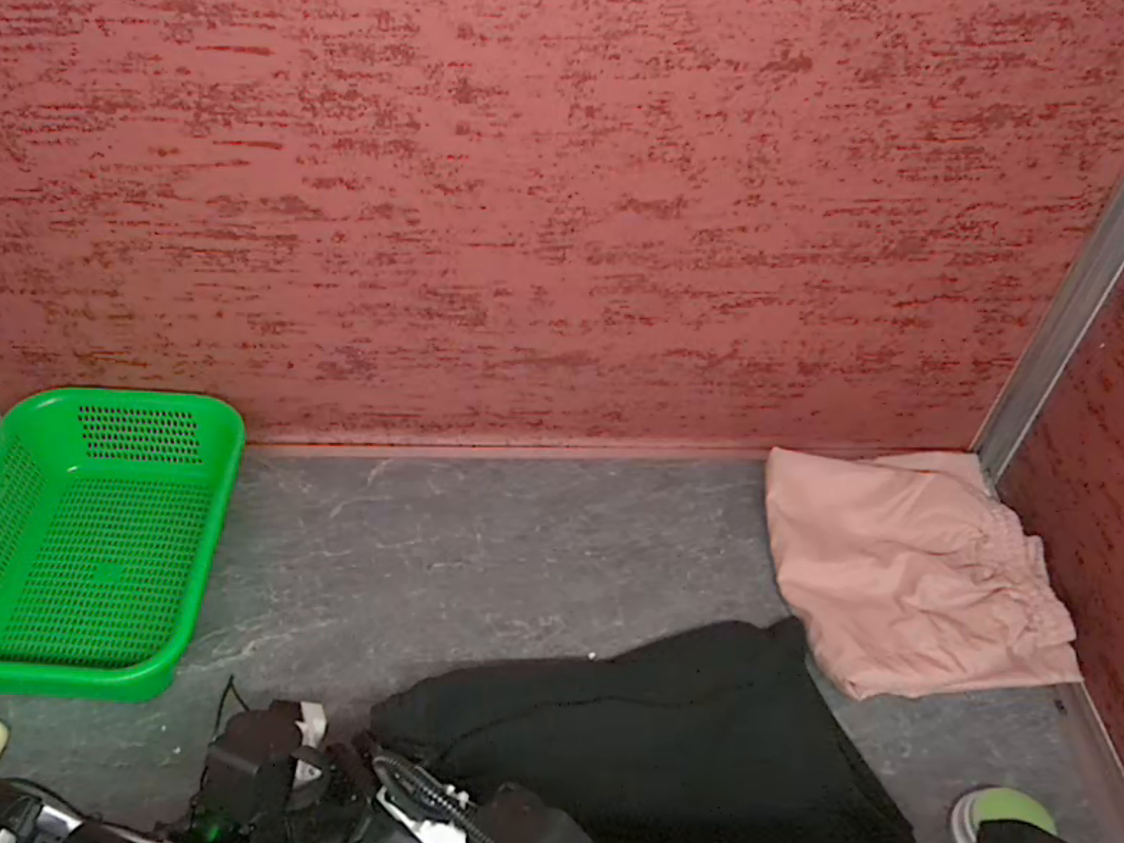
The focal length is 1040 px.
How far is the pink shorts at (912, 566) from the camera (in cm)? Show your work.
Edges: (776, 577), (1048, 554)
Physical span ≈ 28.9 cm
Span in pixels = √((1048 − 776)² + (577 − 554)²) = 273 px
Distance from the camera = focal length × physical span ÷ span in pixels = 1040 × 28.9 ÷ 273 = 110.1 cm
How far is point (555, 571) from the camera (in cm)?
112.7
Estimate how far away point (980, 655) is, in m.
1.011
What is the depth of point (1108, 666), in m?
1.061
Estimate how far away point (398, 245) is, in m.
1.043
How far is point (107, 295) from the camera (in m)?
1.098
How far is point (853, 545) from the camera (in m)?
1.132
